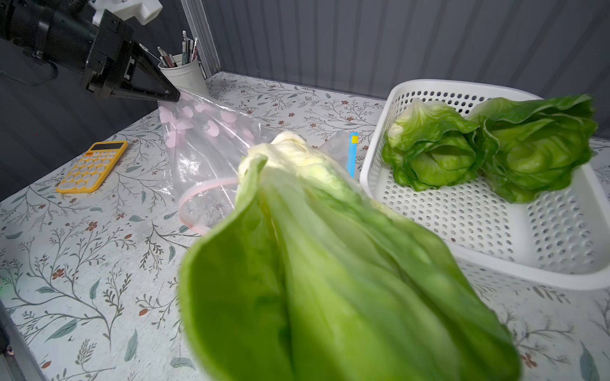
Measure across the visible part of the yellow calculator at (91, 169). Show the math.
Physical span ≈ 13.8 cm
Edges: (72, 193), (115, 141)
Span in pixels = sqrt((115 - 72)^2 + (193 - 141)^2) = 67 px
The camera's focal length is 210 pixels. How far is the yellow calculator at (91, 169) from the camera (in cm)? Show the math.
Distance = focal length * physical span / span in pixels = 210 * 13.8 / 67 = 43.3 cm
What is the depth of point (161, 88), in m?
0.315
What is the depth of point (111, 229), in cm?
36.2
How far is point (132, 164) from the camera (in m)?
0.472
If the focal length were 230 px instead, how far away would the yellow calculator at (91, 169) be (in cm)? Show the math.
Distance = focal length * physical span / span in pixels = 230 * 13.8 / 67 = 47.4 cm
